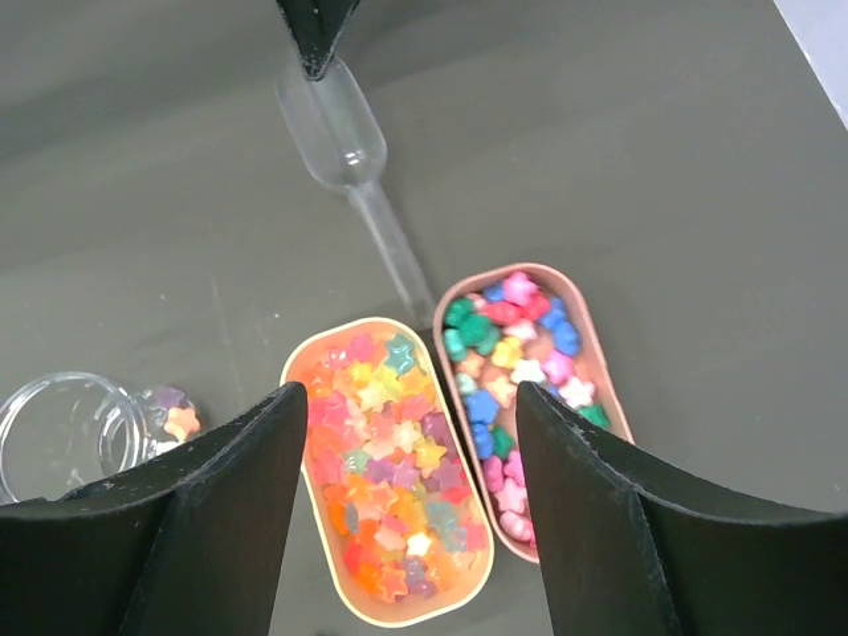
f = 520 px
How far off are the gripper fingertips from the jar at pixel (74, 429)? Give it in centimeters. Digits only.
35.6
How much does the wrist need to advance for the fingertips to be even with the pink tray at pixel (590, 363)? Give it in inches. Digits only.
4.9
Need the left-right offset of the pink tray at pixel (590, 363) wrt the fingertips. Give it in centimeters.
11.8 to the right
